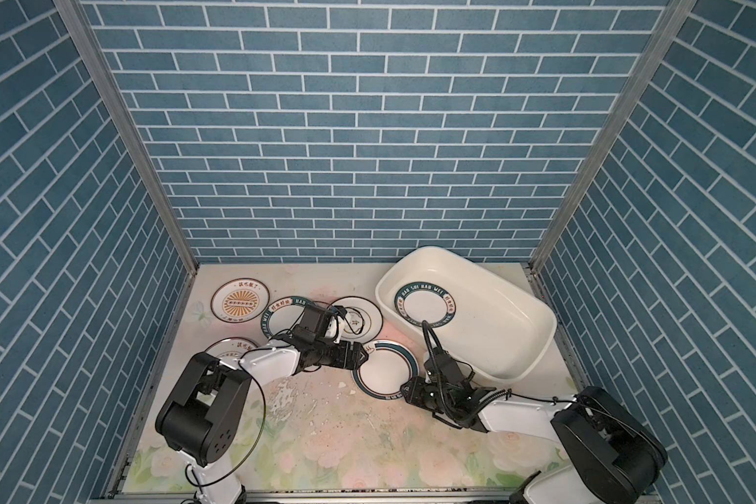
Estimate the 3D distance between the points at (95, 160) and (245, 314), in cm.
52.2
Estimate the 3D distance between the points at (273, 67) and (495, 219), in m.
0.761
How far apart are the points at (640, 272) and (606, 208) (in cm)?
20.6
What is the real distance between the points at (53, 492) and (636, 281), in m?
1.301
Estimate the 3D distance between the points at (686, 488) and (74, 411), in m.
1.242
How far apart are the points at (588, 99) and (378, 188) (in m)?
0.546
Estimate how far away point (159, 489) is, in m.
0.794
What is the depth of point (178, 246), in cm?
118.6
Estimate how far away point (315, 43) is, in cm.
77.0
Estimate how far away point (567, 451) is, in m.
0.483
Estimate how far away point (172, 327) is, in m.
1.132
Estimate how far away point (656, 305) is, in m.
0.787
